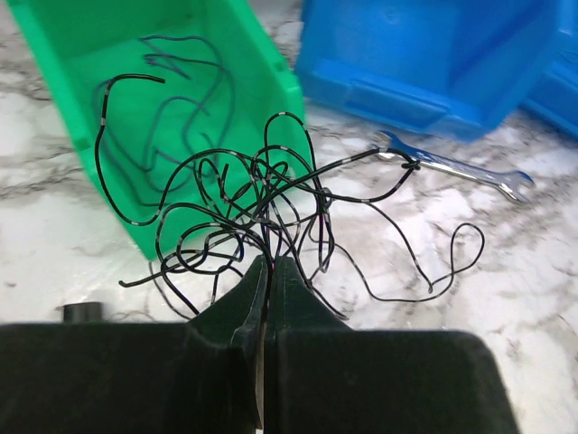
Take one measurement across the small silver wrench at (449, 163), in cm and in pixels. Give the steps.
Physical size: about 13.1 cm
Opposite edges: (378, 140), (519, 187)
Size in pixels = sqrt((519 - 378)^2 + (187 - 140)^2) = 149 px
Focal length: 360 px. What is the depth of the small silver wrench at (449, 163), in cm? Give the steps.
Depth = focal length * physical size / size in pixels = 360 * 13.1 / 149 = 31.7 cm
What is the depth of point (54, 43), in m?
0.229
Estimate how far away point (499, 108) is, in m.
0.239
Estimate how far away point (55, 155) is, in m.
0.244
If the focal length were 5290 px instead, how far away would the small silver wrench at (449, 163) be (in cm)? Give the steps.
Depth = focal length * physical size / size in pixels = 5290 * 13.1 / 149 = 465.1 cm
